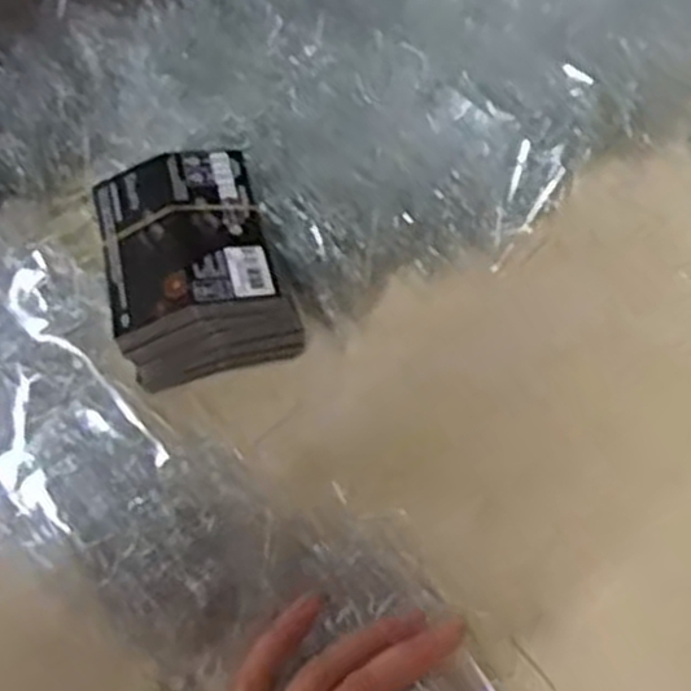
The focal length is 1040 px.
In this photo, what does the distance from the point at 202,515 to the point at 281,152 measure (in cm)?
19.4

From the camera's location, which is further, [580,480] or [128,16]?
[128,16]

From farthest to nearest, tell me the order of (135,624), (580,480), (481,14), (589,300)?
(481,14) → (589,300) → (580,480) → (135,624)

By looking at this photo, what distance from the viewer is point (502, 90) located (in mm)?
553

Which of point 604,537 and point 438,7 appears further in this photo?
point 438,7

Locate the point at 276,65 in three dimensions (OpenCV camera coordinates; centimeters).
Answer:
(-3.7, -15.3, 56.9)

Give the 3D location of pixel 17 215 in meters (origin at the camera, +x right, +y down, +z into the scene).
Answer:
(-0.181, -0.072, 0.585)

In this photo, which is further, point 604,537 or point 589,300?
point 589,300

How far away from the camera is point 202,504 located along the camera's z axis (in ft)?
1.46

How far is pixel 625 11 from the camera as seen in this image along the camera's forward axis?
0.57 meters

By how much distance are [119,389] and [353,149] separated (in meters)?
0.17

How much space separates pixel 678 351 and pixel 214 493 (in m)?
0.23

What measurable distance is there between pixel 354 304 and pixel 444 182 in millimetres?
78

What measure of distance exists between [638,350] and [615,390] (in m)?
0.03

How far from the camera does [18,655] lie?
45.3cm

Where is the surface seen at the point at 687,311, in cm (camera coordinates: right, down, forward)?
(17.2, -1.7, 51.8)

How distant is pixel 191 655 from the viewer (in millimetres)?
426

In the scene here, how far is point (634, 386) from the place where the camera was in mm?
499

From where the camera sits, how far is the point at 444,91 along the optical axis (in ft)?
1.84

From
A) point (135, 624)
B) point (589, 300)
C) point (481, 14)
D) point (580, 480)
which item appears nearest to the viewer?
point (135, 624)

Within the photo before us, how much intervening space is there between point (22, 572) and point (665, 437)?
0.980 ft

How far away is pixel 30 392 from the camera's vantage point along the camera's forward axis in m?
0.50

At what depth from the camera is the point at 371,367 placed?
513mm
